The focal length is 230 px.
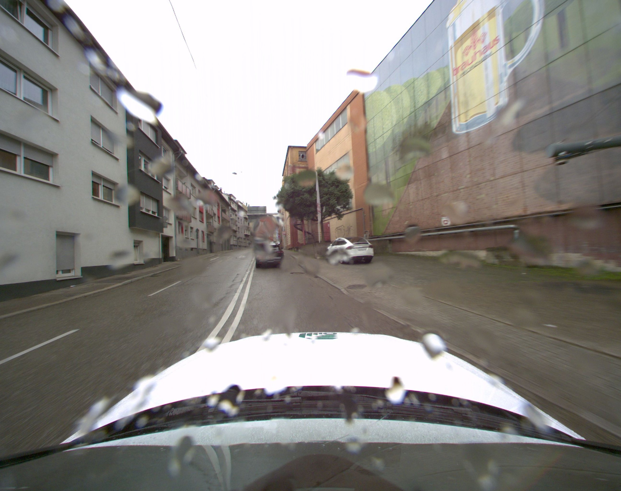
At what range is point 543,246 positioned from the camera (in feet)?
36.8

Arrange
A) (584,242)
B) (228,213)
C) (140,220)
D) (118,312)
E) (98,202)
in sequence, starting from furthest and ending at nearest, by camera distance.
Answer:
(228,213) → (140,220) → (98,202) → (584,242) → (118,312)

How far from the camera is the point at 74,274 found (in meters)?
10.8

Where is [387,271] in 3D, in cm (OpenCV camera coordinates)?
(365, 133, 1169)

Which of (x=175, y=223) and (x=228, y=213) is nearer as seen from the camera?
(x=175, y=223)

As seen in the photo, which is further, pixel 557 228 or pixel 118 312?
pixel 557 228

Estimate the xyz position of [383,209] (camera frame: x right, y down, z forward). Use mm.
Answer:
(6486, -3227, 21957)

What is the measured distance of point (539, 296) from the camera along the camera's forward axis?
6.30 meters

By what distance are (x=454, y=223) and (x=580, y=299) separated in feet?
34.1

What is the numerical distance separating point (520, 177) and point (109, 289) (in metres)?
20.5

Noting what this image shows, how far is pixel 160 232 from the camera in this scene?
1845 cm

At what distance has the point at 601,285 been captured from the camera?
7425 millimetres

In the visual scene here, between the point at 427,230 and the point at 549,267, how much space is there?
23.1 feet

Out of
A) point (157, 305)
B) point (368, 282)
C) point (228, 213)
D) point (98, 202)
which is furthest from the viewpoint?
point (228, 213)

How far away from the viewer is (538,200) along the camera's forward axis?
11.5m

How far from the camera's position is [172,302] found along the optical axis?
6792 millimetres

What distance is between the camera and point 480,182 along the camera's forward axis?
14.0m

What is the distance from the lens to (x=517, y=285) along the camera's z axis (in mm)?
7767

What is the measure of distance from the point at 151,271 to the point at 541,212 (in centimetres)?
2281

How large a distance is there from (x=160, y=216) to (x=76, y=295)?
10.8 metres

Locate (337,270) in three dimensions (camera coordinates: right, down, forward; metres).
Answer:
(1.23, 1.40, 12.69)

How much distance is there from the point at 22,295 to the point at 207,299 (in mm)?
7390
